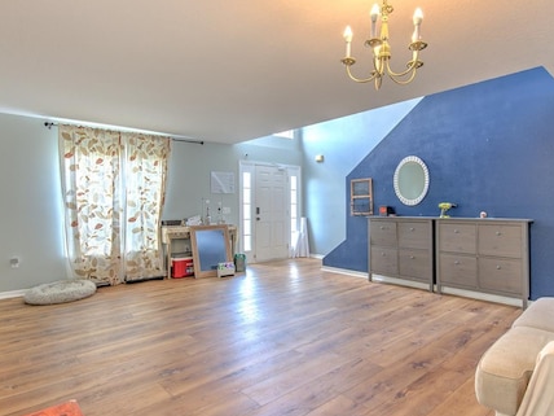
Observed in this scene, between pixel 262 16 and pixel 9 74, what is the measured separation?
246 cm

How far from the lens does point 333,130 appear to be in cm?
717

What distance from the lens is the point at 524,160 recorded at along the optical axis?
3792mm

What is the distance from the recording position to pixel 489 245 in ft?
12.3

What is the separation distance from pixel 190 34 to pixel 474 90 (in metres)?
3.64

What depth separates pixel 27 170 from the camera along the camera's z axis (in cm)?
460

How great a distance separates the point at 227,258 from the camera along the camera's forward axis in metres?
5.98

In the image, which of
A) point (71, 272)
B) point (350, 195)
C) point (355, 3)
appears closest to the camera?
point (355, 3)

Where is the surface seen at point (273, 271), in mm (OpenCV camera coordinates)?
(-45, 1143, 5967)

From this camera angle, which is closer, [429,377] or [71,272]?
[429,377]

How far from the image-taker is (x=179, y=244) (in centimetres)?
584

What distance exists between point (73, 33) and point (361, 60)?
210 cm

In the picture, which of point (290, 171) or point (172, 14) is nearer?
point (172, 14)

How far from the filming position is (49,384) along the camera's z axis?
2.20 meters

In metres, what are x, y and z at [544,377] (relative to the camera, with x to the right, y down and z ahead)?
(1.01, 0.64, 1.21)

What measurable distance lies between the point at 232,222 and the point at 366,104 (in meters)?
3.61

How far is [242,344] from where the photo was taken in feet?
9.07

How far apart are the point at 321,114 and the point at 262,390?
10.9 feet

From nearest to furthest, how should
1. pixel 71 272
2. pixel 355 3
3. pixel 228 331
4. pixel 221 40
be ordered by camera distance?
pixel 355 3
pixel 221 40
pixel 228 331
pixel 71 272

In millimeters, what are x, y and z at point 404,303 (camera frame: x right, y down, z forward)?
(1483, 1117, 3809)

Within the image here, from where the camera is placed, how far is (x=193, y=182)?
20.0 feet

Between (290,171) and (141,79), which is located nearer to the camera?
(141,79)

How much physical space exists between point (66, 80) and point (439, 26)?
3.17m
